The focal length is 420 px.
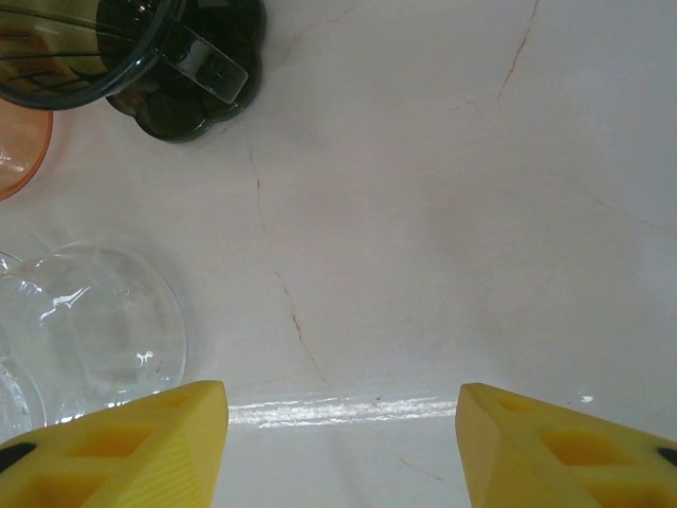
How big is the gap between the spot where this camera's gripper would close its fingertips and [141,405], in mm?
42

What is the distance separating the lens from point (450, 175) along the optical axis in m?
0.194

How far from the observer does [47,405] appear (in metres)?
0.258

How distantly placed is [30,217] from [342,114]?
0.202m

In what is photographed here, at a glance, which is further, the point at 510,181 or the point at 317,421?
the point at 317,421

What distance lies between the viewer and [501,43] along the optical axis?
18.6 cm

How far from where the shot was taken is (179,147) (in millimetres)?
226

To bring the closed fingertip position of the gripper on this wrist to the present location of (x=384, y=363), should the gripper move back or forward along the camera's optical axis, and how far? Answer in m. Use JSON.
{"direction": "forward", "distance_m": 0.112}

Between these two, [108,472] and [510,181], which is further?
[510,181]

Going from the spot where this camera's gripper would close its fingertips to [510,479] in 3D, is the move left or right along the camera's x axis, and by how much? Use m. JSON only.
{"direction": "right", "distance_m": 0.027}

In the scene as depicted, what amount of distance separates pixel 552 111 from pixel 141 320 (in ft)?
0.779

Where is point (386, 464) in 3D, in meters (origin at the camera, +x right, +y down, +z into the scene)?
(0.025, 0.106, 0.209)

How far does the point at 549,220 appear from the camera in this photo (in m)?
0.185

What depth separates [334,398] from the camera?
213mm

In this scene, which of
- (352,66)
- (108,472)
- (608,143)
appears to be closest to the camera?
(108,472)

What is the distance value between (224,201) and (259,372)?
9.3cm

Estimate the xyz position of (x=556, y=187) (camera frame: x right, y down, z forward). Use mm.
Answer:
(98, -29, 184)

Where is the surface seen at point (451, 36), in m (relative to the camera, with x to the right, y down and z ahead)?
(0.053, -0.100, 0.190)

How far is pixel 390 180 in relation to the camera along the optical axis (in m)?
0.200

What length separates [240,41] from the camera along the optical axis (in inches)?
8.08

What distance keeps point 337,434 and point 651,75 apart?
21.7 centimetres

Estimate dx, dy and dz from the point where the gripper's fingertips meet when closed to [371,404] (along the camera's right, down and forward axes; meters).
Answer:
(0.016, 0.042, 0.115)

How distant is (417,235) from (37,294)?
233 millimetres

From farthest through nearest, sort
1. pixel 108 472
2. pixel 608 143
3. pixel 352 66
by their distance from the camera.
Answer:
pixel 352 66 → pixel 608 143 → pixel 108 472

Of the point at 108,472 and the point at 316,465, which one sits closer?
the point at 108,472

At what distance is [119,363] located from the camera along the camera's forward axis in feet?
0.797

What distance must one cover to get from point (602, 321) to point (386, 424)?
0.111 metres
